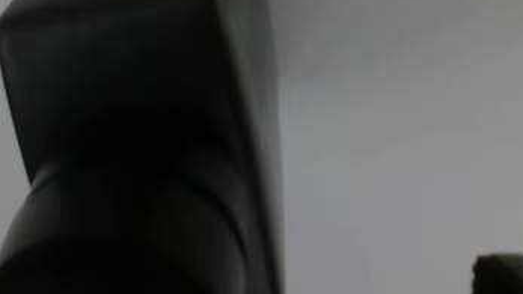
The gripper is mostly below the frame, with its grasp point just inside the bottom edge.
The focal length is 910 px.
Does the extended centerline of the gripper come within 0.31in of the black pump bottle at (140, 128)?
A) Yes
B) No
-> B) No
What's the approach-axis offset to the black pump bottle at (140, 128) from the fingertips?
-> 0.011m.
